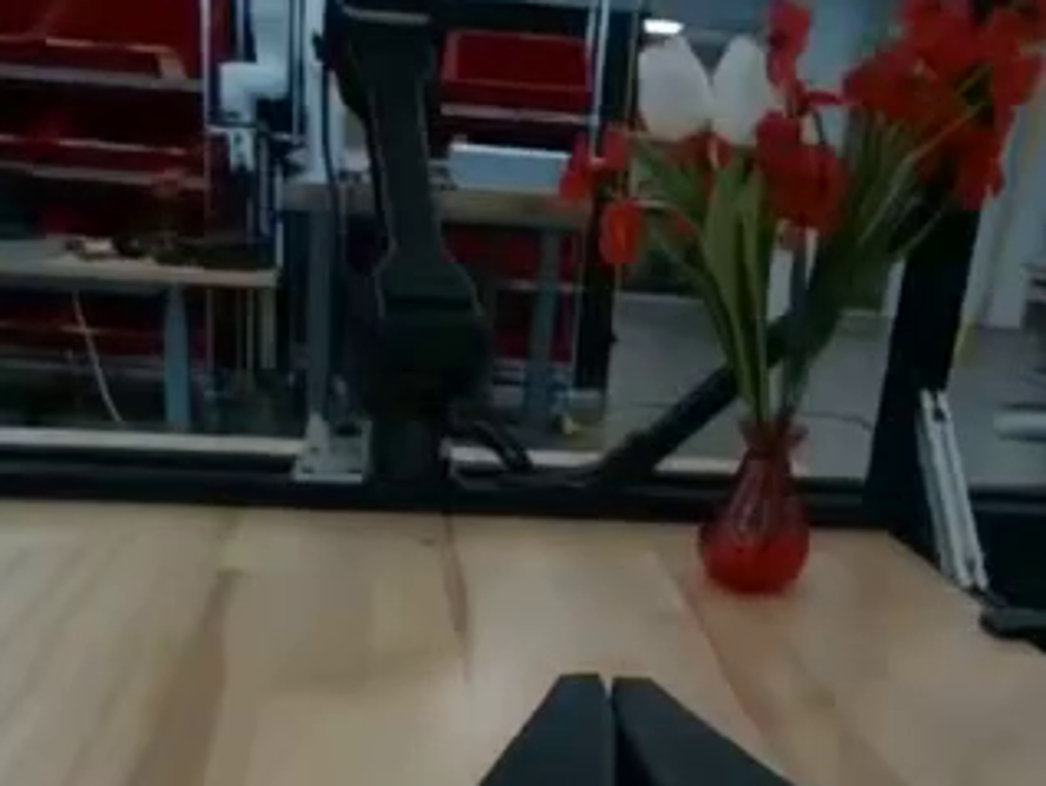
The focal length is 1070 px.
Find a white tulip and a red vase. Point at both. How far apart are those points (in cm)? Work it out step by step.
White tulip: pixel (682, 90), depth ≈ 49.7 cm
Red vase: pixel (751, 517), depth ≈ 66.0 cm
Offset in the image plane ≈ 20.6 cm
Depth offset = 66.0 - 49.7 = 16.3 cm
Total distance = √(offset in the image plane² + depth offset²) = √(20.6² + 16.3²) = 26.3 cm
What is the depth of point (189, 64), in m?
3.49
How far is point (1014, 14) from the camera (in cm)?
44.3
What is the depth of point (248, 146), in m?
2.75
